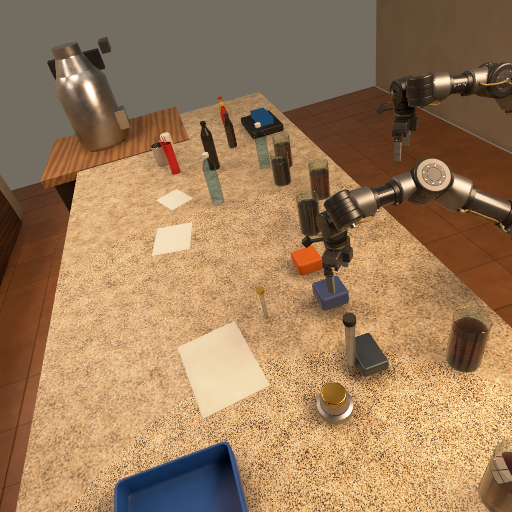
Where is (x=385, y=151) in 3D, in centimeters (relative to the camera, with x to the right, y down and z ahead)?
(134.5, -108.5, 413.5)

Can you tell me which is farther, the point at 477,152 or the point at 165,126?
the point at 477,152

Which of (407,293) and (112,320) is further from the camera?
(112,320)

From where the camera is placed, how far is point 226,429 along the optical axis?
1.128 meters

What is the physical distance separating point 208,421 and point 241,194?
49.28 inches

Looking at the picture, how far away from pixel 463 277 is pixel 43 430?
2510 mm

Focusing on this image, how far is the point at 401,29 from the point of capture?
4.683 meters

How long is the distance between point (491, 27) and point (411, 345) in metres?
3.566

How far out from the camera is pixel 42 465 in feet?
3.756

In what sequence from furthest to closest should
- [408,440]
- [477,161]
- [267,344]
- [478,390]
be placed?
[477,161] > [267,344] > [478,390] > [408,440]

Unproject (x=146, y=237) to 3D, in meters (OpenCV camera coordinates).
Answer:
(-0.539, -0.091, 1.959)

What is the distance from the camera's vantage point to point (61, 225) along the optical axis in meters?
4.172

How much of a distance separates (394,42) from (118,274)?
186.39 inches

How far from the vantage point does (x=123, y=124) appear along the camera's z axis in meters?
2.927

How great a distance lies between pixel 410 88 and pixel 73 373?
1432 millimetres

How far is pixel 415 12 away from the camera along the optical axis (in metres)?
4.358

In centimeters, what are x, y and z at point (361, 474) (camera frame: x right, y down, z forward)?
(25.9, 53.6, 97.7)

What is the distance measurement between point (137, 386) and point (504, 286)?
2.329 m

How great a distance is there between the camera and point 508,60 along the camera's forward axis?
3.418 m

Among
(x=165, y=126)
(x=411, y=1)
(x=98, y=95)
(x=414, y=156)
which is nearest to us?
(x=98, y=95)

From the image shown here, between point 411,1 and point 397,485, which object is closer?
point 397,485

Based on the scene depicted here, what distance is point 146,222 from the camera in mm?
2068

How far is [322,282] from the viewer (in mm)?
1378
